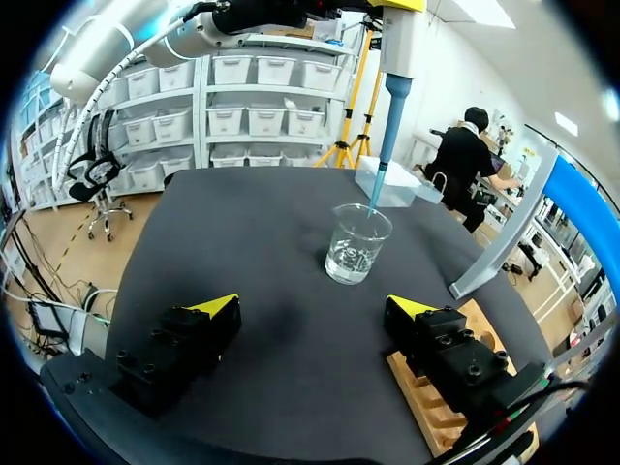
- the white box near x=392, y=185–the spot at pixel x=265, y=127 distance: 134 centimetres
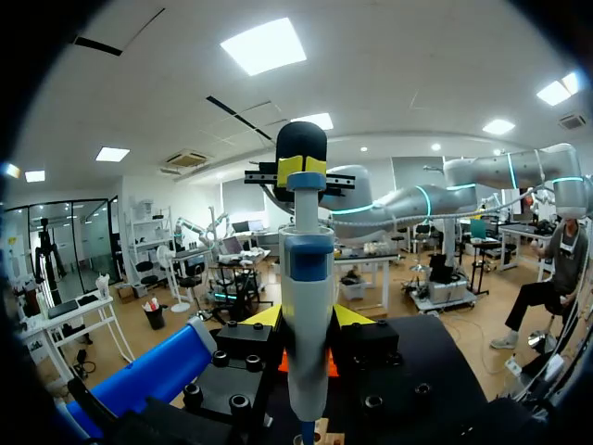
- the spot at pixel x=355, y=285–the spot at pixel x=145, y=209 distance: 448 centimetres
